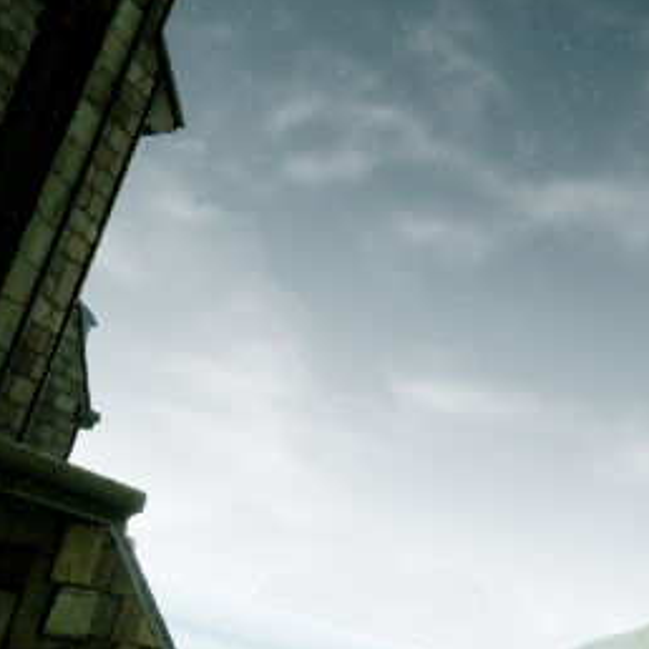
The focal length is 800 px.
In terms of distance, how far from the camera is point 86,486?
6.03m

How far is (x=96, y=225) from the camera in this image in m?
9.43

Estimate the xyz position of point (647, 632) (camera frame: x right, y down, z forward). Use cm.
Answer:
(2795, 2694, 6933)

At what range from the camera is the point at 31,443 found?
44.5 feet

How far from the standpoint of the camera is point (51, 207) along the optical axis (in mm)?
8769

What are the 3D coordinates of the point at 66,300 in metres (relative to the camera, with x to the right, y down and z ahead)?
(-2.93, -0.24, 9.08)

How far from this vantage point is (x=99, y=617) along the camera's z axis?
6.78m

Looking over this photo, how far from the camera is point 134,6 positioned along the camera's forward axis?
9.67 metres

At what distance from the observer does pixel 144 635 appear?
7272 mm

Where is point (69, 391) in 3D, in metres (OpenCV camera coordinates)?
(-4.56, 1.23, 14.22)

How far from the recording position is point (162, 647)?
24.5ft

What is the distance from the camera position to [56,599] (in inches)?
246
